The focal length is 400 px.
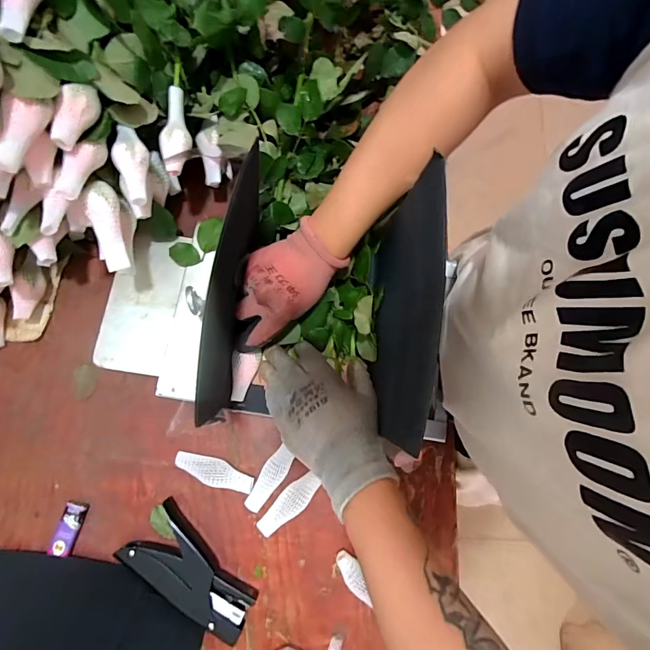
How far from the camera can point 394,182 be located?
1.141 feet

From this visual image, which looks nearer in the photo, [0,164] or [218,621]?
[0,164]

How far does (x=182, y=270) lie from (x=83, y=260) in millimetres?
136

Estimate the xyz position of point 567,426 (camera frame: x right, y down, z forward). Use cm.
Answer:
(12.1, 5.0, 20.2)

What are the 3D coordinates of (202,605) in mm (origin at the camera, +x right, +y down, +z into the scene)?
(-128, 289, 429)

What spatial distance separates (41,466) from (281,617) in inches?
12.59

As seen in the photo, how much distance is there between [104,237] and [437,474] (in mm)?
448

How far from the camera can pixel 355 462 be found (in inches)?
13.07

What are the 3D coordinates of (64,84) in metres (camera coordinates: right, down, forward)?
(-0.226, -0.210, 0.328)

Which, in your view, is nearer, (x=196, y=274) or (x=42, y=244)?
(x=42, y=244)

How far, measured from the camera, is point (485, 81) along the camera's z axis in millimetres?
288

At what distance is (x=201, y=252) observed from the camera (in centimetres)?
48.7

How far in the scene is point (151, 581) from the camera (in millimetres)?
428

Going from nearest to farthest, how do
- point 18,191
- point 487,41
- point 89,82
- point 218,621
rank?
point 487,41 → point 89,82 → point 18,191 → point 218,621

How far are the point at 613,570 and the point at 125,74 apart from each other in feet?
1.75

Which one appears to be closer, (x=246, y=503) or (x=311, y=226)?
(x=311, y=226)

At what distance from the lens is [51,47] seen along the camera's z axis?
31.7 centimetres

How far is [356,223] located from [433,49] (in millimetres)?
151

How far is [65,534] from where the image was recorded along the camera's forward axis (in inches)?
17.51

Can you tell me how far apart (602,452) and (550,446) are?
0.03 m

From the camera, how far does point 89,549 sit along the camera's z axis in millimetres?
449

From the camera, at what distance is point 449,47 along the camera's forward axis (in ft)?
0.95

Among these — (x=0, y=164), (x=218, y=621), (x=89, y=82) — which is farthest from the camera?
(x=218, y=621)
